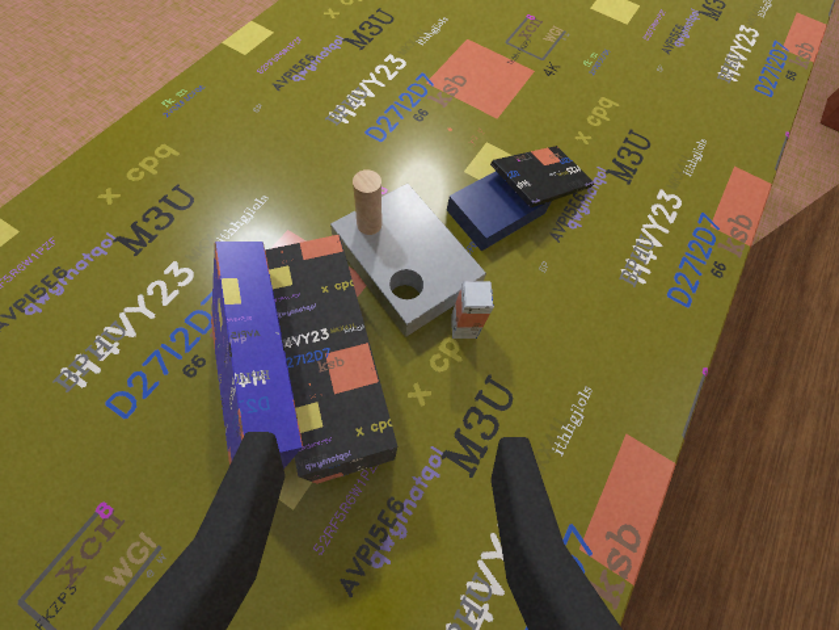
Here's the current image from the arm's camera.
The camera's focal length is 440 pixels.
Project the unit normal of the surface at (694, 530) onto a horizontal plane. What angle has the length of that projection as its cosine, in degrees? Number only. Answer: 0
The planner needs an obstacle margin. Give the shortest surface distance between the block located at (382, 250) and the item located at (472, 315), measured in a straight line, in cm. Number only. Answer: 0.5
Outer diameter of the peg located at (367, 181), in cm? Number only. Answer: 1.8
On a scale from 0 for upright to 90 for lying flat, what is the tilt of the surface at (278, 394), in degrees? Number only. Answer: 70
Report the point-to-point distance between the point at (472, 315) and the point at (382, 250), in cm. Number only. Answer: 8.3
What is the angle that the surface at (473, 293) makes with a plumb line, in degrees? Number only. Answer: 90
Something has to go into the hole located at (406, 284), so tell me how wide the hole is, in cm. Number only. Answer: 2.3
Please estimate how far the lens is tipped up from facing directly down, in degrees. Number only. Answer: 24
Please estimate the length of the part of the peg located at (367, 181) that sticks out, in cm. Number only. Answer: 4.6
